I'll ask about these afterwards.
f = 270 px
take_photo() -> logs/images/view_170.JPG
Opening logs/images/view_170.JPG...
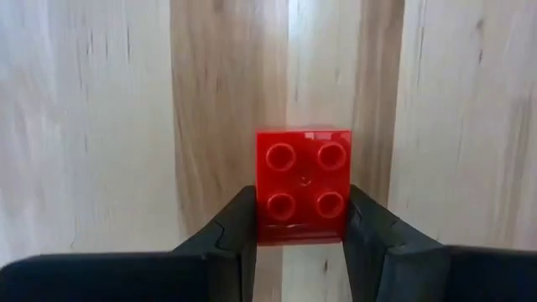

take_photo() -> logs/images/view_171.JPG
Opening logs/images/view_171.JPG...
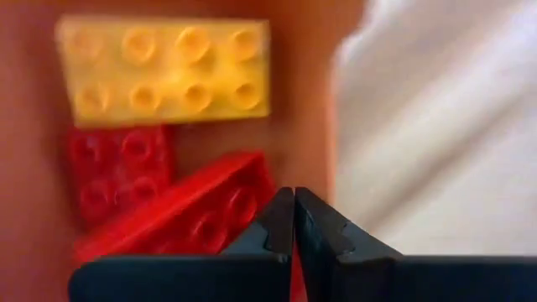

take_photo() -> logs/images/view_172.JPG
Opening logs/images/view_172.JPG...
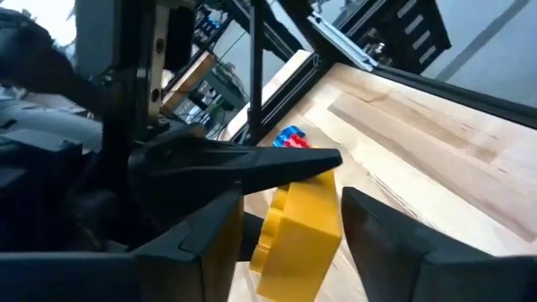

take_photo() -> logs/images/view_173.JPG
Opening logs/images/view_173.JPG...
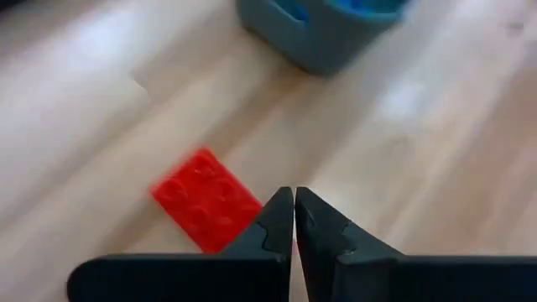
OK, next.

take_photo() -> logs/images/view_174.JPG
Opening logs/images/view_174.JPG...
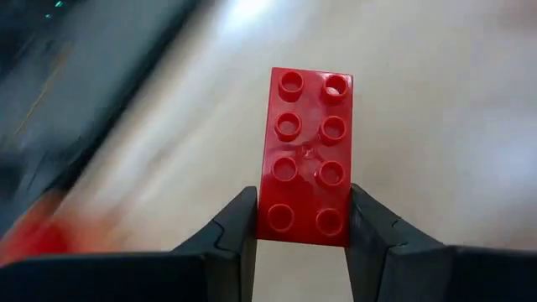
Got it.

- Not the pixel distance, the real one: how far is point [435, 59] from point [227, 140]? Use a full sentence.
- The Euclidean distance from point [435, 59] to point [227, 140] measures 169mm.
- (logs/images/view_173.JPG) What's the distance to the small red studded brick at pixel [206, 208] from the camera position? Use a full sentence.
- The distance between the lens and the small red studded brick at pixel [206, 208] is 122mm.
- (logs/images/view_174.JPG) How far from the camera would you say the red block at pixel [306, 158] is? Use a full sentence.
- Along the camera's viewing axis, the red block at pixel [306, 158] is 92mm out.
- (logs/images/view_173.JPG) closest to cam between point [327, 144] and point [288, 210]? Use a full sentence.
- Checking point [327, 144] against point [288, 210], the one with less depth is point [288, 210].
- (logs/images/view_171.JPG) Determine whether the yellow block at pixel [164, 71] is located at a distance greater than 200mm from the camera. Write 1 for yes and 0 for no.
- 0
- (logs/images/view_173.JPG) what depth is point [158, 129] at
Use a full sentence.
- Relative to the camera, point [158, 129] sits at a depth of 148mm.
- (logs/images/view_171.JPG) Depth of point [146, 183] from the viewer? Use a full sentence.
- Point [146, 183] lies at roughly 107mm from the camera.
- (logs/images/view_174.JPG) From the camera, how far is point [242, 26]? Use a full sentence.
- The depth of point [242, 26] is 260mm.
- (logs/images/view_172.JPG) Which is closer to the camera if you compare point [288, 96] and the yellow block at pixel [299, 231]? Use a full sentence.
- Of the two, point [288, 96] and the yellow block at pixel [299, 231], the one nearest the camera is the yellow block at pixel [299, 231].
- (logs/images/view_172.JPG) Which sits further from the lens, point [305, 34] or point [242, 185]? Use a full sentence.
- Of point [242, 185] and point [305, 34], the more remote from the camera is point [305, 34].
